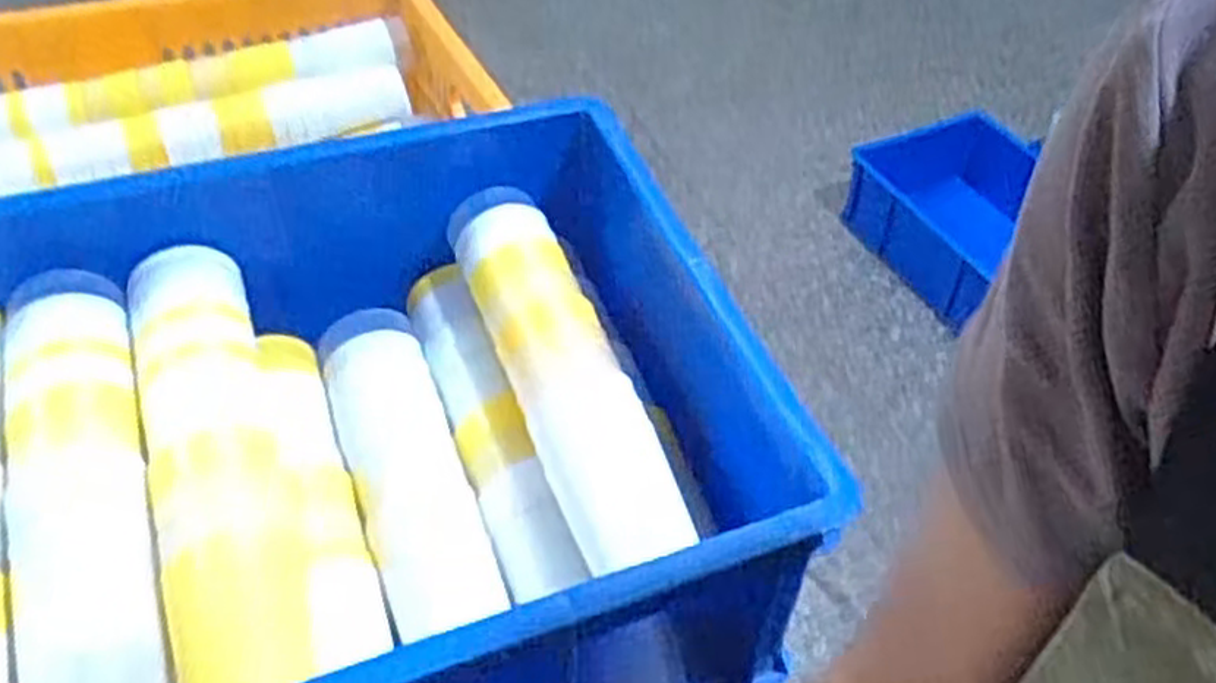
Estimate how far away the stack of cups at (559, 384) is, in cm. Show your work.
Edges: (490, 188), (647, 562)
Real span ≈ 23.8 cm
Apparent span = √((647 - 490)² + (562 - 188)²) = 406 px
Focal length ≈ 1040 px
Depth = focal length × real span / apparent span = 1040 × 23.8 / 406 = 61.0 cm
